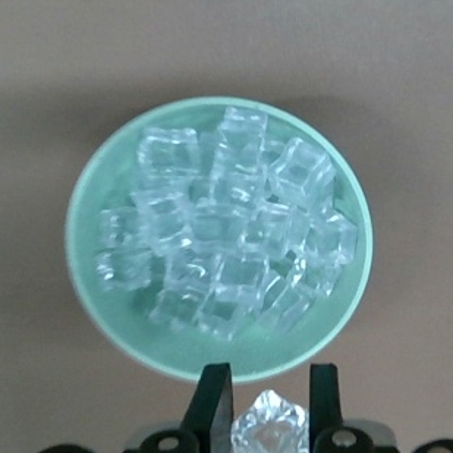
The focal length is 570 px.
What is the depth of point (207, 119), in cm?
24.7
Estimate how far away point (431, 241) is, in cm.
31.0
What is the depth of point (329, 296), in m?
0.266
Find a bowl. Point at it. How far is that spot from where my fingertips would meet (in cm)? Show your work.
Where the fingertips would meet: at (269, 395), depth ≈ 16.4 cm
Bowl: at (260, 354), depth ≈ 27.0 cm
Ahead = object depth - fingertip depth = 27.0 - 16.4 = 10.6 cm
Right of the fingertips ≈ -1.1 cm
Down from the fingertips ≈ 1.9 cm
Distance = √(ahead² + right² + down²) = √(10.6² + (-1.1)² + 1.9²) = 10.8 cm
